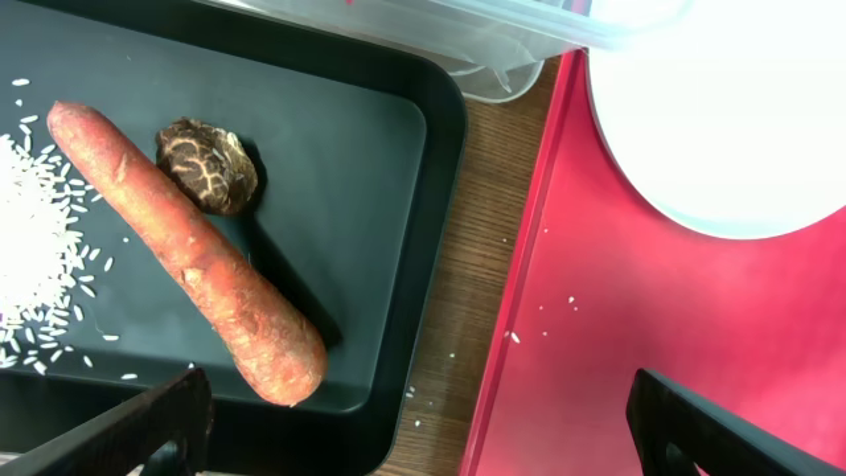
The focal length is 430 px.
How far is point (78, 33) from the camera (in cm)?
18.0
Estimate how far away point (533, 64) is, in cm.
19.8
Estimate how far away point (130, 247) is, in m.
0.200
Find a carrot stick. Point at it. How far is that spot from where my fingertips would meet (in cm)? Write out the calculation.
Where the fingertips would meet: pixel (419, 391), depth ≈ 9.5 cm
Carrot stick: pixel (271, 339), depth ≈ 17.8 cm
Ahead = object depth - fingertip depth = 17.8 - 9.5 = 8.3 cm
Right of the fingertips ≈ -6.2 cm
Down from the fingertips ≈ 0.8 cm
Straight-line distance = sqrt(ahead^2 + right^2 + down^2) = sqrt(8.3^2 + (-6.2)^2 + 0.8^2) = 10.4 cm
